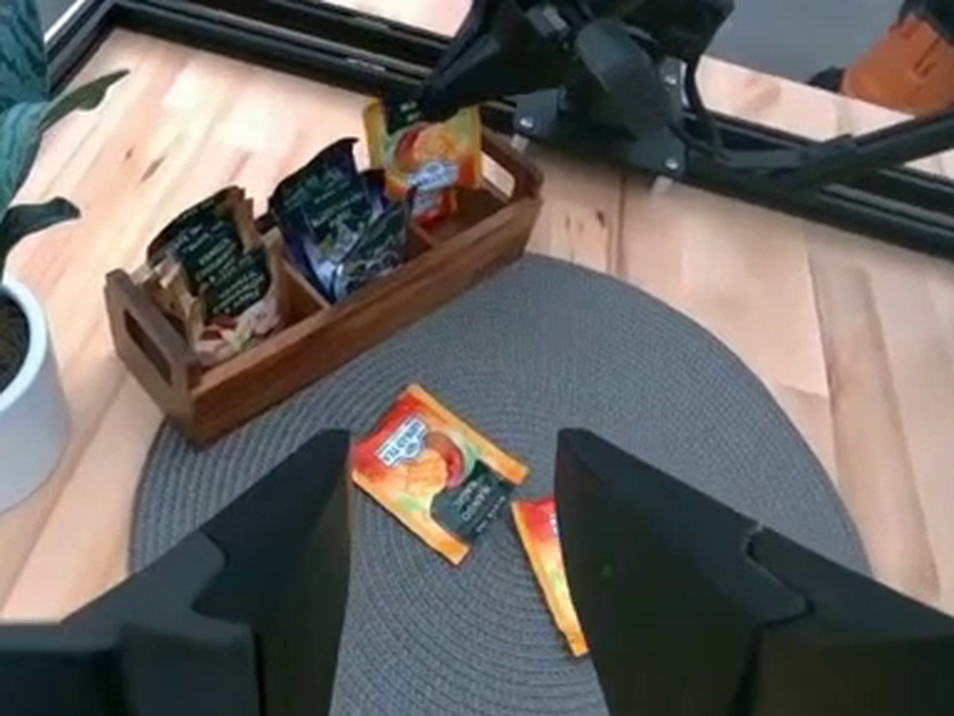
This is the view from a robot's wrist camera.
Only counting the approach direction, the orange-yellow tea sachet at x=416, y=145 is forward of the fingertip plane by 358 millimetres.
